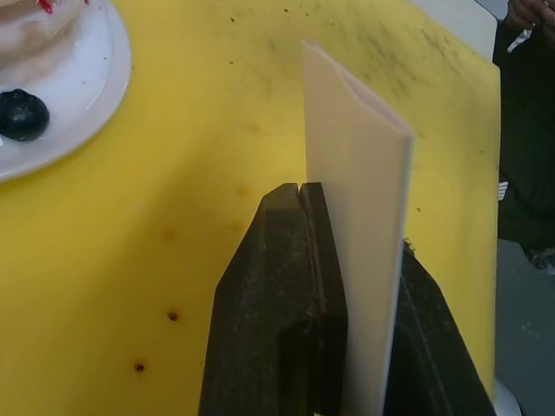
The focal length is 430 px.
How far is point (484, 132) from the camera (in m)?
0.28
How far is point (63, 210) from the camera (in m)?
0.12
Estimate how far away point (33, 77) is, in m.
0.12
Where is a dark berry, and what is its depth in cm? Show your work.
Pixel: (20, 115)
Edges: (6, 137), (28, 94)
Apparent size = sqrt((28 - 6)^2 + (137 - 94)^2) = 48 px
True size: about 1.2 cm
Distance from the camera = focal length * true size / apparent size = 430 * 1.2 / 48 = 10.8 cm
